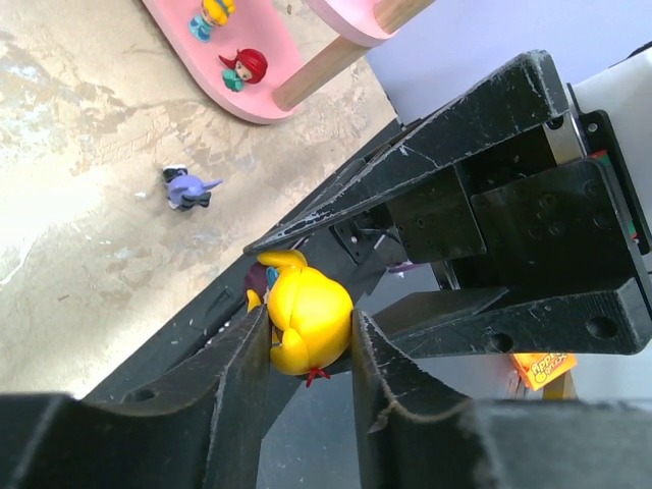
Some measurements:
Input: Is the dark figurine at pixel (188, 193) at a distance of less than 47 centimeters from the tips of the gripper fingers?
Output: yep
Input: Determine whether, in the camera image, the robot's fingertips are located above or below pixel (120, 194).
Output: below
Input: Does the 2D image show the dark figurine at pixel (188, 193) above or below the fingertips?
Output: above
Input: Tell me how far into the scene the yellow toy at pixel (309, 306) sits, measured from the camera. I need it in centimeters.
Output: 13.8 centimeters
